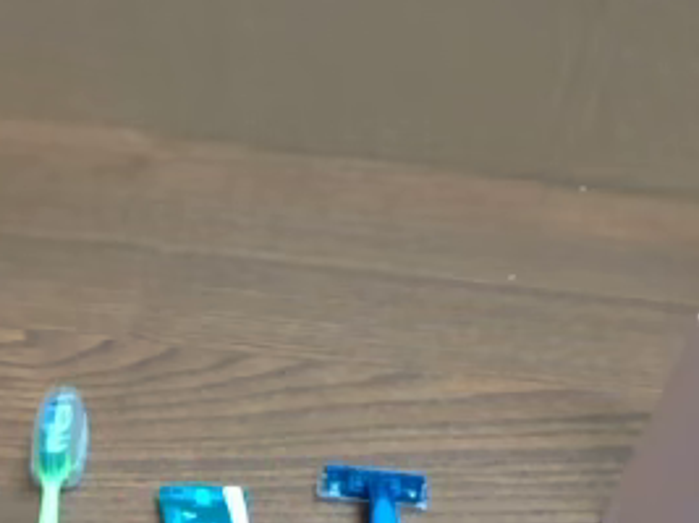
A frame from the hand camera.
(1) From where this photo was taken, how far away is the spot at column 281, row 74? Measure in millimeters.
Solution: Roughly 586 millimeters.
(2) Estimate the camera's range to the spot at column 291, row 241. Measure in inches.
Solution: Estimated at 19.7 inches.
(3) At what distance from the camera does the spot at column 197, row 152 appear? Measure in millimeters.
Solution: Roughly 582 millimeters.
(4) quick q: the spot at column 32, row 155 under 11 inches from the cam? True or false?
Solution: false
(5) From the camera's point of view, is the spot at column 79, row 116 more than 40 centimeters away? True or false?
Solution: true
